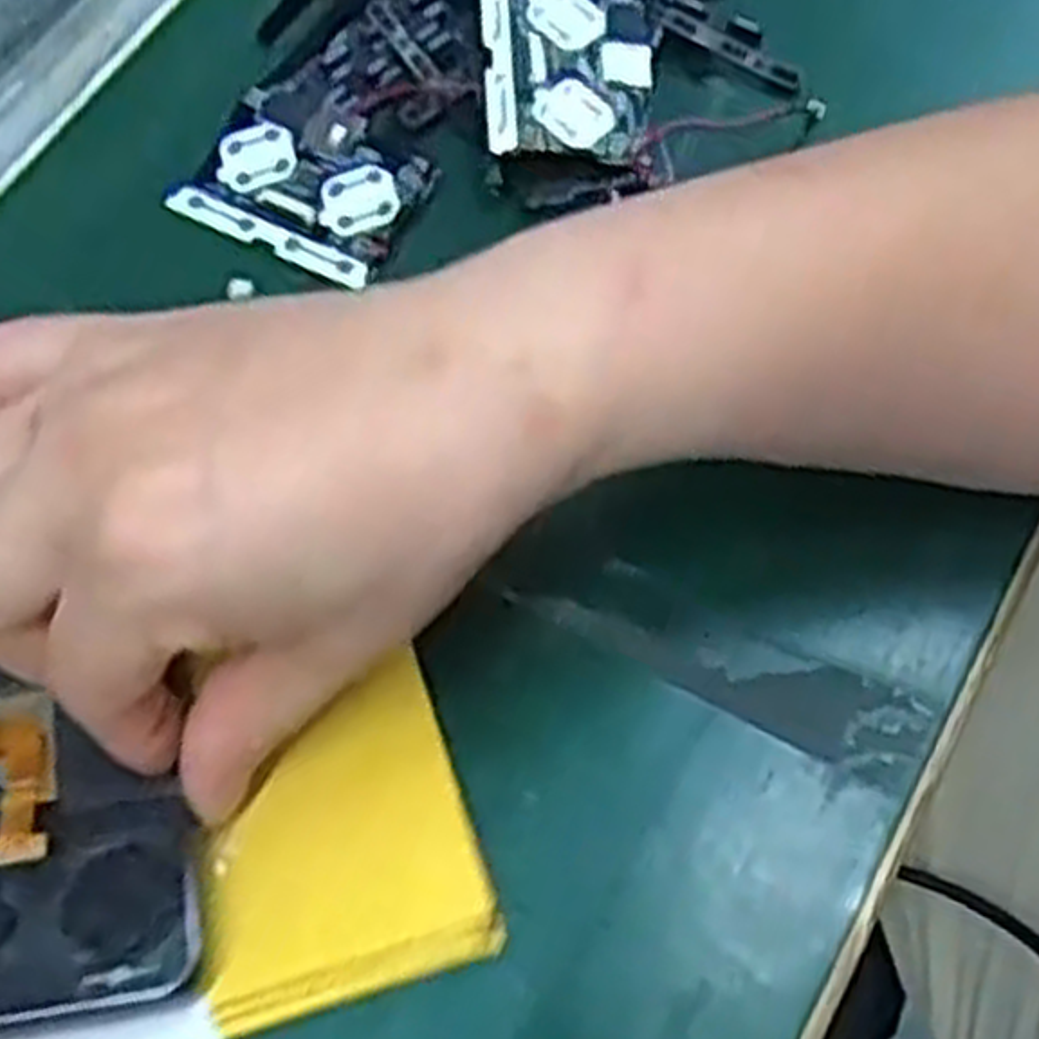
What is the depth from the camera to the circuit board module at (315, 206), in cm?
40.4
